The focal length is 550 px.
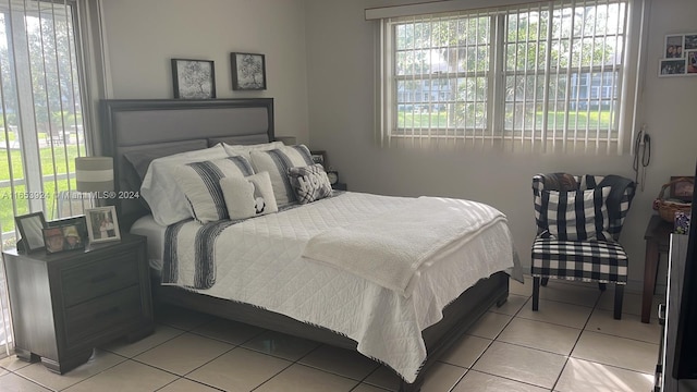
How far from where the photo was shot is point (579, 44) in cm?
404

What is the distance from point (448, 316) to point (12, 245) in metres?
2.52

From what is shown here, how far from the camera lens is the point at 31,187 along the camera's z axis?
10.6 feet

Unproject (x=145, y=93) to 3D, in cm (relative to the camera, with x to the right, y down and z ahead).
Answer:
(-141, -72, 385)

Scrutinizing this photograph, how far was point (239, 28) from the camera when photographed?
457 cm

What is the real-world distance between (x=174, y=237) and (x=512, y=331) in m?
2.16

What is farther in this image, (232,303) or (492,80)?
(492,80)

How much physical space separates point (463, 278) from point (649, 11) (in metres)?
2.34

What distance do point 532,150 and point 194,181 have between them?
258 cm

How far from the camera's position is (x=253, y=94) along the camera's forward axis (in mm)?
4785

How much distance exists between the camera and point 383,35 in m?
4.82

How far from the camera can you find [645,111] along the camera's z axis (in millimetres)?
3902

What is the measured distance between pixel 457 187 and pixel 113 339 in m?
2.89

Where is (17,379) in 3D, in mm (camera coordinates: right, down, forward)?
(-1754, 974, 2936)

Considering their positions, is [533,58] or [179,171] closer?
[179,171]

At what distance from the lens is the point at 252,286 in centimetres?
306

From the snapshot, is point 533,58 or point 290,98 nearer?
point 533,58

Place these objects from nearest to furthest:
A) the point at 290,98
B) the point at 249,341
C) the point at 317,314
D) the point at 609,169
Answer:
the point at 317,314 → the point at 249,341 → the point at 609,169 → the point at 290,98

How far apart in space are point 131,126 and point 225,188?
835 millimetres

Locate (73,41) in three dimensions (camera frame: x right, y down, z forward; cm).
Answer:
(-169, -95, 340)

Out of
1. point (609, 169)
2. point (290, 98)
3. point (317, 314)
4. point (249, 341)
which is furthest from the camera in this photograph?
point (290, 98)

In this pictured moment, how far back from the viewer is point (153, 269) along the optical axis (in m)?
3.51

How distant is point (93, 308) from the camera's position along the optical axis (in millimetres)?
3104
